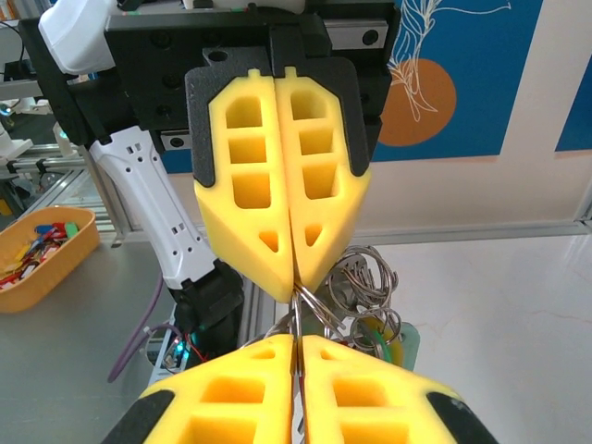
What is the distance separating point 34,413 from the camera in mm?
475

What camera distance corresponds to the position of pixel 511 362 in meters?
0.497

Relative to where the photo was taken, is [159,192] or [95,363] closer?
[159,192]

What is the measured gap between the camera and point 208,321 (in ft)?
1.478

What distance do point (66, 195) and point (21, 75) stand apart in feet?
1.072

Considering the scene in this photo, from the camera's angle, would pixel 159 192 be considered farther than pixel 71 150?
No

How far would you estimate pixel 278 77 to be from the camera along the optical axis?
0.107m

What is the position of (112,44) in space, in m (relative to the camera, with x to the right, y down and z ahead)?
(-0.057, -0.055, 0.113)

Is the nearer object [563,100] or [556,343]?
[556,343]

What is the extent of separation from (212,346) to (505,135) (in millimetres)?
649

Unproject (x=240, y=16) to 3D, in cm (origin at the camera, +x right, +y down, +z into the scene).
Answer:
(-1.7, -6.7, 11.8)

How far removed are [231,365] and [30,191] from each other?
68.08 inches

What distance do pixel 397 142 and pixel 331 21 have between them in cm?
60.1

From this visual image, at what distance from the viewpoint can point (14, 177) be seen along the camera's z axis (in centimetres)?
113.1

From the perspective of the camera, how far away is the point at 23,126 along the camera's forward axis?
1.200 meters

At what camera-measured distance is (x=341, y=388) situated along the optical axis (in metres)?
0.070

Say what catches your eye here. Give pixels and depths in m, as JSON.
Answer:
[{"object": "orange tray", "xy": [47, 282], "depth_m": 0.637}]

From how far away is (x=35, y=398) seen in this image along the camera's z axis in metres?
0.492
